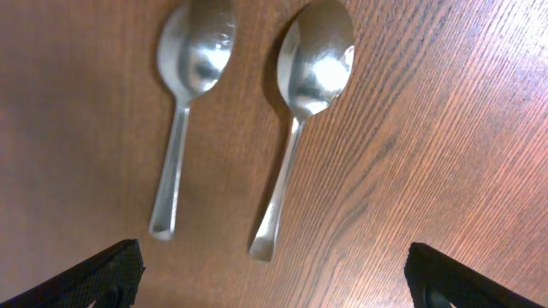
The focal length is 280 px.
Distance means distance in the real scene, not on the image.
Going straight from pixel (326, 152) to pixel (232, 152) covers 6.5 cm.
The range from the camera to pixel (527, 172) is 17.5 cm.
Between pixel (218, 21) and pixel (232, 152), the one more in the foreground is pixel (218, 21).
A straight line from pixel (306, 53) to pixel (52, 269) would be 30.1 cm long.
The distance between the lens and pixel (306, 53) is 15.0 cm.
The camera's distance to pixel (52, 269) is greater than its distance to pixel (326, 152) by 7.5 cm.
